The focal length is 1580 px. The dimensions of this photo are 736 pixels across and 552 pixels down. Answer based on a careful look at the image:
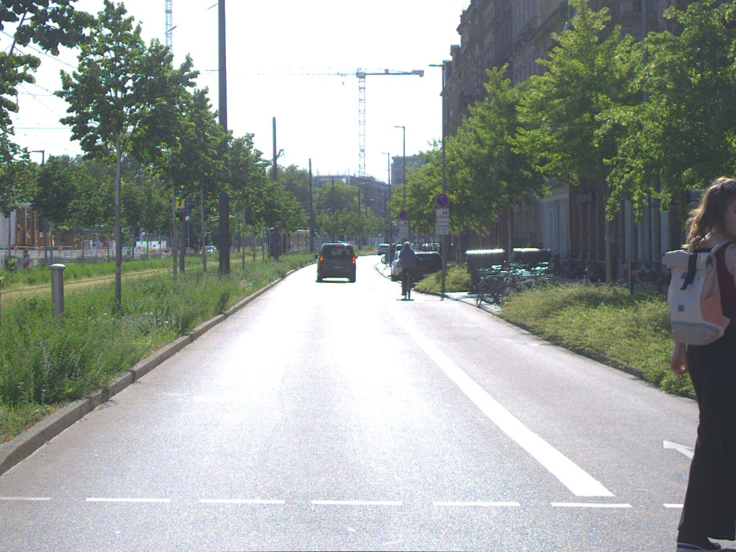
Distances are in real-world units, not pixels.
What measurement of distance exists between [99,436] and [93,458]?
1306 mm

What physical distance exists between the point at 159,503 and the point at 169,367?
10.8 meters

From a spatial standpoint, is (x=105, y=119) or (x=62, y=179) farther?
(x=62, y=179)

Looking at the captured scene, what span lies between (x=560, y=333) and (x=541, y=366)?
6.57m

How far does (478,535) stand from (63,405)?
6.44 metres

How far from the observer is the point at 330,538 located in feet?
28.1

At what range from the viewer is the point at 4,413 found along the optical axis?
12.8 meters

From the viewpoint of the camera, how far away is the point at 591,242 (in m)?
70.4

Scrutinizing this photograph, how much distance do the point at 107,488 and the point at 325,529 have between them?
193 centimetres

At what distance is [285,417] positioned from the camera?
14.4 meters

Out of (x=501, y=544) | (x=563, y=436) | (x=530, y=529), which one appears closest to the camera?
(x=501, y=544)

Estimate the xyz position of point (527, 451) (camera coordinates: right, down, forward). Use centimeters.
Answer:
(125, 136, 1231)

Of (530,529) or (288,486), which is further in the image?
(288,486)

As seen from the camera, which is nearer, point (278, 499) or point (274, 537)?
point (274, 537)

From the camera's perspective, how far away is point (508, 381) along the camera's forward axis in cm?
1924

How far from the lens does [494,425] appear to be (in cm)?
1415

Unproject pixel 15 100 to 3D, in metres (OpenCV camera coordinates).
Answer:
(-3.78, -1.87, 16.84)

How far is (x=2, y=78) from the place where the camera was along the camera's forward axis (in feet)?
54.7

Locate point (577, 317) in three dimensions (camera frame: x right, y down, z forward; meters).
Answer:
(3.74, 0.74, 28.11)

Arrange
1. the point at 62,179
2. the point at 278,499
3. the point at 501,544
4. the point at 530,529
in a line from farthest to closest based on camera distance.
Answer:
1. the point at 62,179
2. the point at 278,499
3. the point at 530,529
4. the point at 501,544

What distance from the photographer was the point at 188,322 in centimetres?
2613

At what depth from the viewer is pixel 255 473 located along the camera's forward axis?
433 inches

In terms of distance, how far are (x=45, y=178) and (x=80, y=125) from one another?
4100cm
